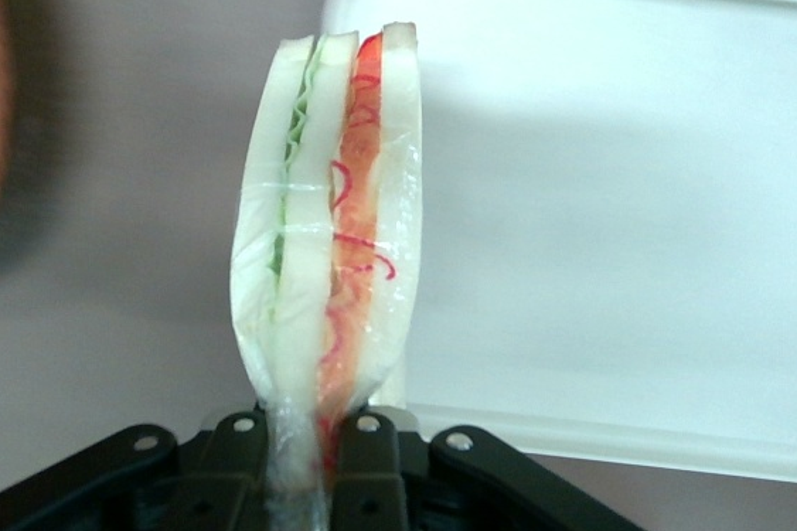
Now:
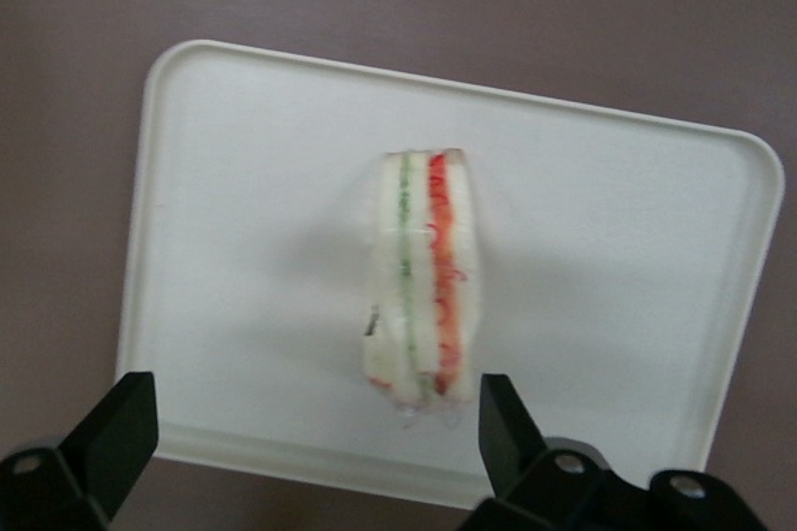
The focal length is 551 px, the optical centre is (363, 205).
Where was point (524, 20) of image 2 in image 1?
out of view
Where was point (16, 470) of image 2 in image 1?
on the gripper
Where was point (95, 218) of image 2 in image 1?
hidden
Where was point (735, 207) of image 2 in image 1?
out of view
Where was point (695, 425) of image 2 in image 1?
out of view
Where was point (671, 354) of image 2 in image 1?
out of view
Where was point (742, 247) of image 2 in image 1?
out of view
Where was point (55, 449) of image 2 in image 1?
on the gripper
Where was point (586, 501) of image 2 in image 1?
on the gripper
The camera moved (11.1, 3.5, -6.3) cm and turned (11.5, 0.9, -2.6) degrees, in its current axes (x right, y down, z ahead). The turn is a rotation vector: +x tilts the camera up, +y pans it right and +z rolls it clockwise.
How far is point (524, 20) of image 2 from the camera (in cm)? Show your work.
In image 1: out of view, so can't triangulate
Depth ≈ 31.9 cm
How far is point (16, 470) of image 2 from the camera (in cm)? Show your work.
In image 1: it moves with the camera, so can't triangulate
Depth ≈ 10.2 cm
